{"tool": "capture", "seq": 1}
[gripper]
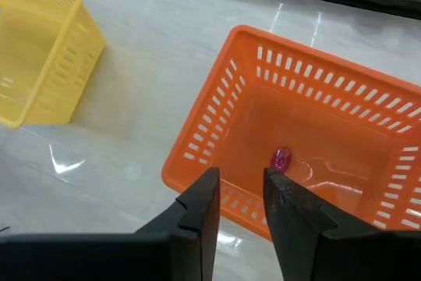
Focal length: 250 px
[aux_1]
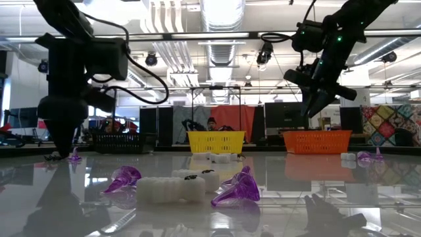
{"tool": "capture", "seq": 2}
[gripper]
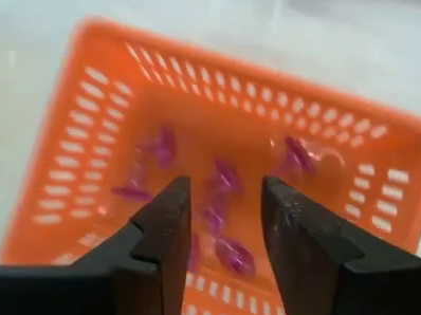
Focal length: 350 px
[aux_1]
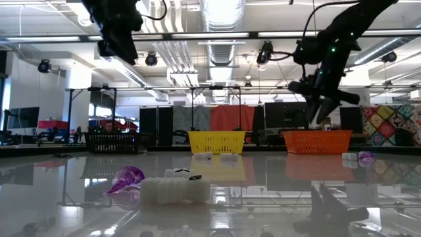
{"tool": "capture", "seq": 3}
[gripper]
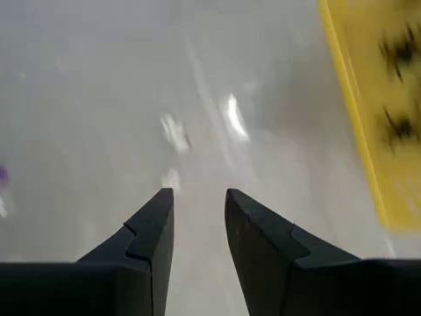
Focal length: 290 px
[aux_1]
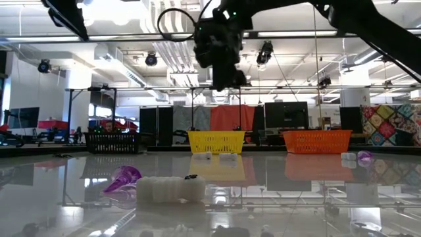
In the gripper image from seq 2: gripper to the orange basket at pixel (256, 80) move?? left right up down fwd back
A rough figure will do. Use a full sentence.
To touch the orange basket at pixel (256, 80), the robot must shift its gripper 1 centimetre right, 3 centimetres up and 4 centimetres forward.
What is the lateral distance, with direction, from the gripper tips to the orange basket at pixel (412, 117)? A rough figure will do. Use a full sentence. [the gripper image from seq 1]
Taken left-right from the claw, the orange basket at pixel (412, 117) is located 11 centimetres right.
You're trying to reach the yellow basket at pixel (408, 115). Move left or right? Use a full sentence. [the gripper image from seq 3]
The lateral correction needed for the yellow basket at pixel (408, 115) is to the right.
